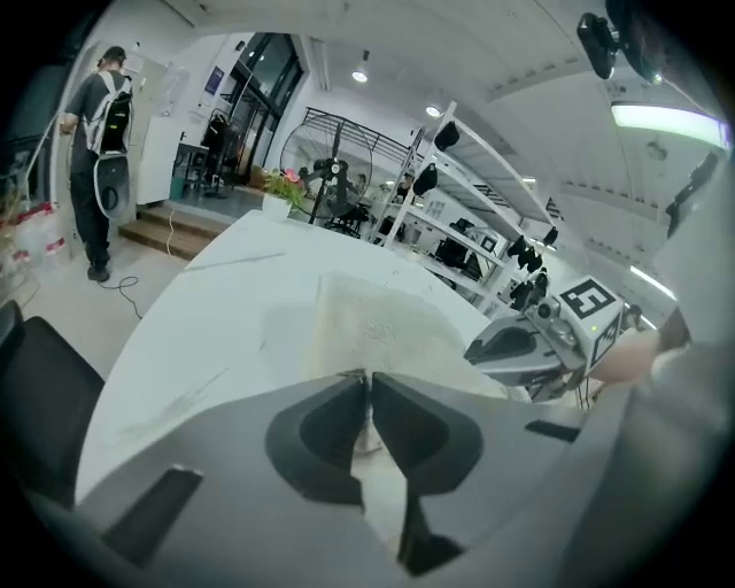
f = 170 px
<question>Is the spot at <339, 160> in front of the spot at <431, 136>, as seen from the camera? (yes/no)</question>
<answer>yes</answer>
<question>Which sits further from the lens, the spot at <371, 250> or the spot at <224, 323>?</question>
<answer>the spot at <371, 250></answer>
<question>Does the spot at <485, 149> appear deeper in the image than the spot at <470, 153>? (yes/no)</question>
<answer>no</answer>
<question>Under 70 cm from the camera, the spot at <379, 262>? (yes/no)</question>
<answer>yes</answer>
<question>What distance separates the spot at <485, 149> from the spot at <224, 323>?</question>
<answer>197.6 cm</answer>
